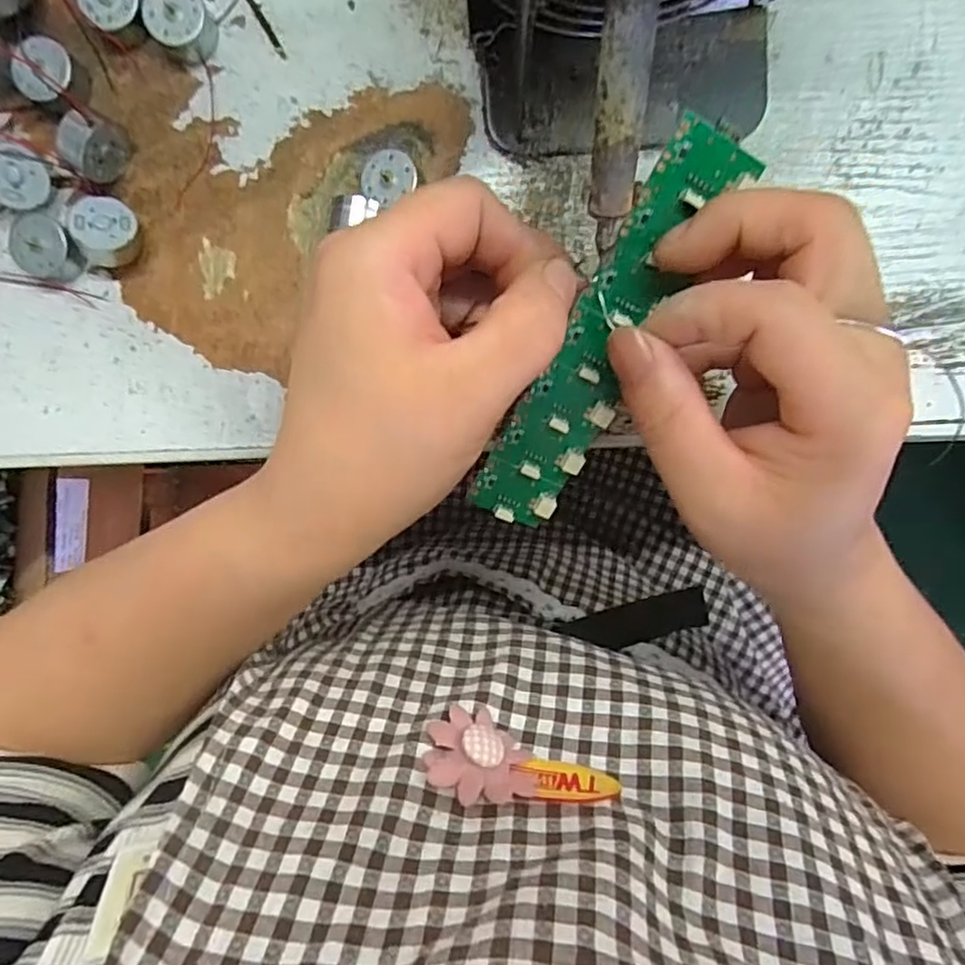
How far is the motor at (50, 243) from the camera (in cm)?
25.1
